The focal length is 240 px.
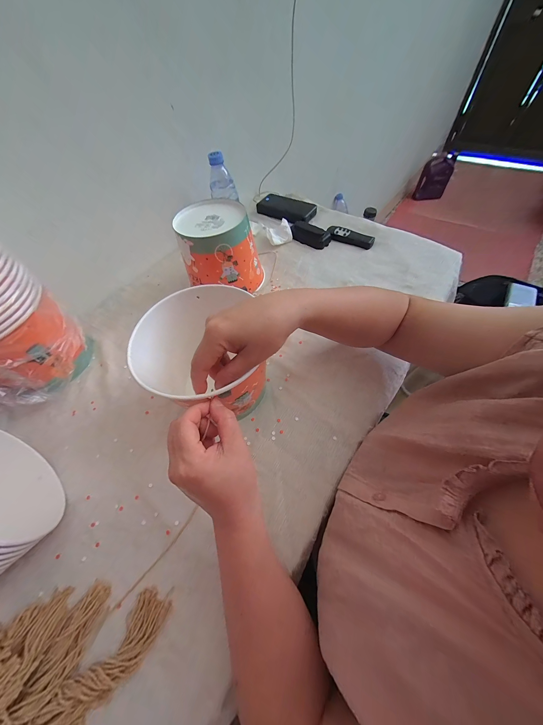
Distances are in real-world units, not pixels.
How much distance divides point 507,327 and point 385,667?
300 mm

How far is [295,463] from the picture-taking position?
317 mm

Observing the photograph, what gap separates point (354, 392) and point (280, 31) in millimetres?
843

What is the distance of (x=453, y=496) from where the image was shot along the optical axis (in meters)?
0.19

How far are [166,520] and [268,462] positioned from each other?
14.1 cm

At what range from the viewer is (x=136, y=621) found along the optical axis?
0.24 m

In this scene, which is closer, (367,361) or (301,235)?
(367,361)

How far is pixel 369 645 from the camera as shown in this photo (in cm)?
16.4

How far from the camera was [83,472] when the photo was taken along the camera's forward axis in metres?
0.33

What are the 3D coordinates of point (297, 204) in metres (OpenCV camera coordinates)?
(0.073, -0.439, 0.658)

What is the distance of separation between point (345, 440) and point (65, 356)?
17.71 inches

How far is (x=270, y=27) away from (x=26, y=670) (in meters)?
1.17

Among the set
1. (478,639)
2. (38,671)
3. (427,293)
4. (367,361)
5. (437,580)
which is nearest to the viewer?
(478,639)

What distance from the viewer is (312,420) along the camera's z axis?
348mm

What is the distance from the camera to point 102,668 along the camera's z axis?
0.22 m

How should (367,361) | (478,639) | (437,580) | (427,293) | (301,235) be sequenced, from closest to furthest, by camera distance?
(478,639), (437,580), (367,361), (427,293), (301,235)

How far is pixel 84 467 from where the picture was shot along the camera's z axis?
1.094 feet

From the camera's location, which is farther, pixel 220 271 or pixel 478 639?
pixel 220 271

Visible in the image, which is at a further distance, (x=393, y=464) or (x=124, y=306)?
(x=124, y=306)

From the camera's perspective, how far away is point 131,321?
484 millimetres

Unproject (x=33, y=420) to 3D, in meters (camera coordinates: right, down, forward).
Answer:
(-0.390, 0.095, 0.388)

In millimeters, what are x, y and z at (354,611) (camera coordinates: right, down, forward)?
(65, 197, 187)

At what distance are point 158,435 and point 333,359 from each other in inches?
11.70
